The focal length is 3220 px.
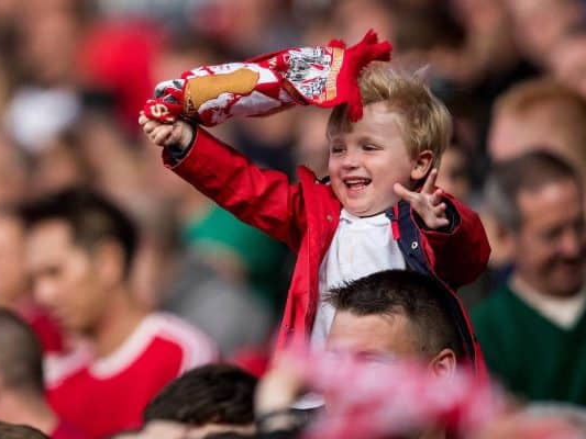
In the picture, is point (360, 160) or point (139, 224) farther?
point (139, 224)

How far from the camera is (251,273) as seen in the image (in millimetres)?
16812

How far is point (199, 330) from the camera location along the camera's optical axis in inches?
594

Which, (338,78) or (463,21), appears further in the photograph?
(463,21)

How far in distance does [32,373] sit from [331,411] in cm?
556

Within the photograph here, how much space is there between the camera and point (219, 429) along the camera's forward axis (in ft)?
31.3

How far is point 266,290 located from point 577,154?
2883 mm

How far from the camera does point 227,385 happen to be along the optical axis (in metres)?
9.83

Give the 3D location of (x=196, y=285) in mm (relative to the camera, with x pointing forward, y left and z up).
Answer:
(16702, 502, -345)

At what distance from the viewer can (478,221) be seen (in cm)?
884

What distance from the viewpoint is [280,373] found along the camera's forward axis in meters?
6.77

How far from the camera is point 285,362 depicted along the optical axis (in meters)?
6.85

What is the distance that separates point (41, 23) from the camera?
24.5 meters

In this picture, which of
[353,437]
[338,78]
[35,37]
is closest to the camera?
[353,437]

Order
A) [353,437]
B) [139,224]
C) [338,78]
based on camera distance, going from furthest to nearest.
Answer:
1. [139,224]
2. [338,78]
3. [353,437]

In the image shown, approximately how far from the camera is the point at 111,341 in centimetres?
1429

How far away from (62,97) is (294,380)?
15970 mm

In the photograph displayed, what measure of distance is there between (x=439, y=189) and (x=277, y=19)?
43.4 feet

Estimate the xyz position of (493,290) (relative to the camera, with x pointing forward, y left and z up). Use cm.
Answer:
(1337, -83, -29)

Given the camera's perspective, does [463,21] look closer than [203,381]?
No

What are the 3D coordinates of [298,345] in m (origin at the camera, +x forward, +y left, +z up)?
(8.59, -0.01, -0.34)

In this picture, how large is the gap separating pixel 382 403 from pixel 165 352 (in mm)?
7470

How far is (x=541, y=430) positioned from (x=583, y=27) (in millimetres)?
10526
